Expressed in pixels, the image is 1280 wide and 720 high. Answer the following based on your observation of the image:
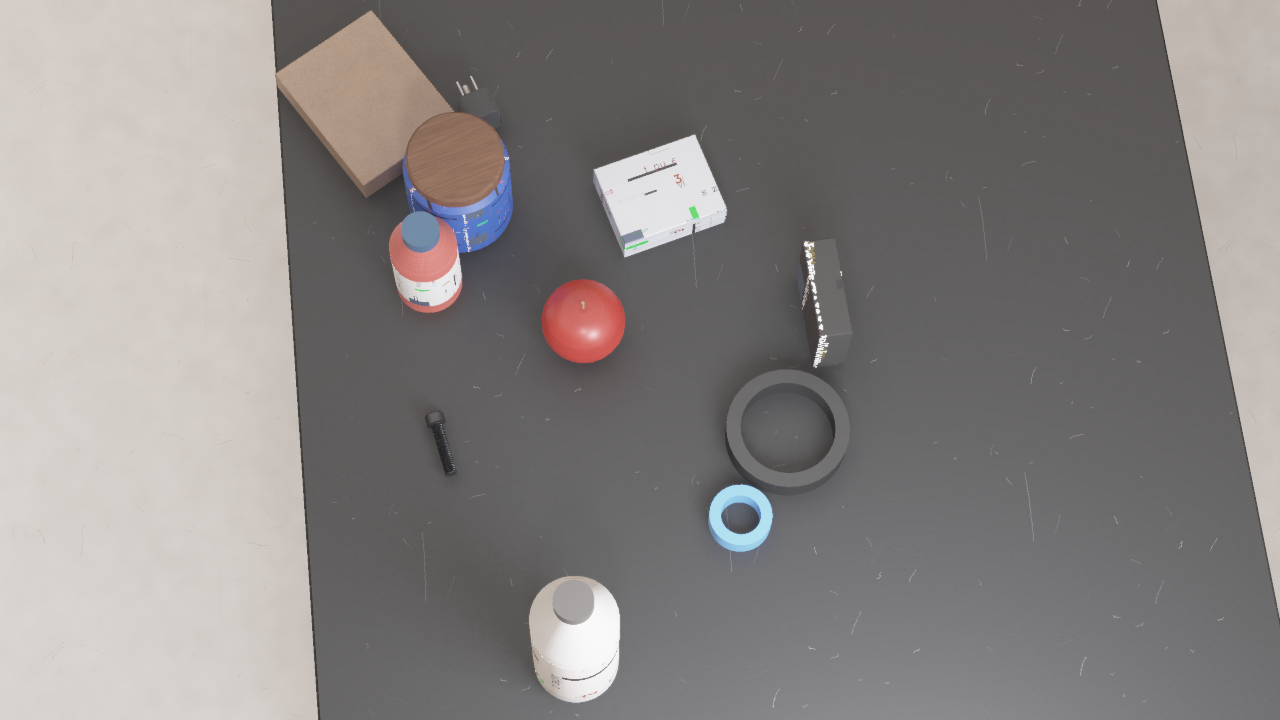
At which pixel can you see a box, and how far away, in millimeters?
[824,302], 1980 millimeters

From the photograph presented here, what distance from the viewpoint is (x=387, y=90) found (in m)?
2.089

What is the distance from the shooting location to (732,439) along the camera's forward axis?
6.538ft

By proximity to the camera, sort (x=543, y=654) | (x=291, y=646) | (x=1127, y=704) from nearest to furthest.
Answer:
(x=543, y=654) < (x=1127, y=704) < (x=291, y=646)

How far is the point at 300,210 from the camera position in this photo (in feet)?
6.825

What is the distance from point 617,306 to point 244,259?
100.4cm

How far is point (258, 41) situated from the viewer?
299.6 cm

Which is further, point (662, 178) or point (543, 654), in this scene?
point (662, 178)

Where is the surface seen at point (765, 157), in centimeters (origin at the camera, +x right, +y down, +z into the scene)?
(10.6, -17.1, 210.3)

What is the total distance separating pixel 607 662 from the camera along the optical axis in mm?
1860

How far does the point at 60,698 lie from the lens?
8.937 feet

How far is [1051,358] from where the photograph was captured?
204.5cm

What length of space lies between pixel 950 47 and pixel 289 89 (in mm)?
563

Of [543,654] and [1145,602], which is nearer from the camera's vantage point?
[543,654]

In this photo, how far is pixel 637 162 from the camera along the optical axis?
2.068 m

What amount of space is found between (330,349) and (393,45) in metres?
0.268

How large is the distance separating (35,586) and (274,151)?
58.0 cm

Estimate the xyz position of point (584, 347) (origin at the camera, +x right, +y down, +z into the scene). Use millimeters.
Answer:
(-44, -10, 1992)
